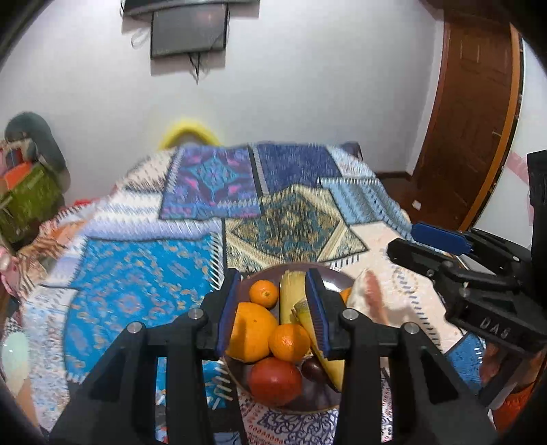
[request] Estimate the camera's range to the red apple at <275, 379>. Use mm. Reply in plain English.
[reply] Roughly 139 mm.
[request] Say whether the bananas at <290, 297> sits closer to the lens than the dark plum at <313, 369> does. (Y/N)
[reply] N.
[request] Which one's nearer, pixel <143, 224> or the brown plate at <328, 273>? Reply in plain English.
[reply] The brown plate at <328, 273> is closer to the camera.
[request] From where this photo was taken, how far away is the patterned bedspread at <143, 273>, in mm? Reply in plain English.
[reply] Estimated at 253 mm.
